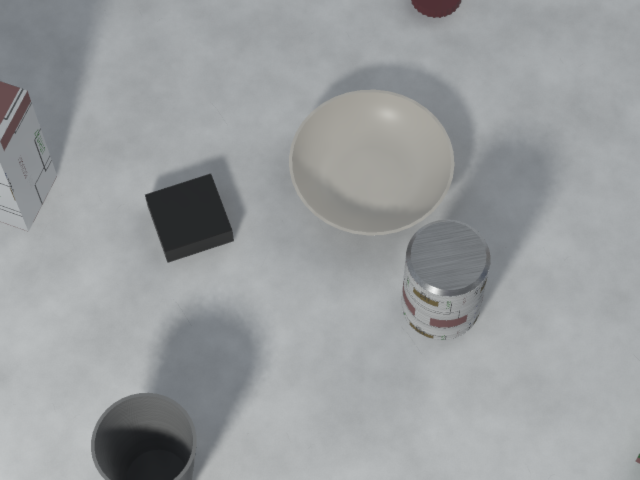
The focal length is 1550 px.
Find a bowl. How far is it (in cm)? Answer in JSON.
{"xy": [371, 162], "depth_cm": 151.2}
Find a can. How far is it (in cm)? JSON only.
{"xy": [444, 279], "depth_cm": 134.2}
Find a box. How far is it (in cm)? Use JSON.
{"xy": [189, 218], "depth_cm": 146.4}
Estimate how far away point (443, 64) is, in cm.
156.4
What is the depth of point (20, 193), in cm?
143.2
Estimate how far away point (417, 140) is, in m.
1.51
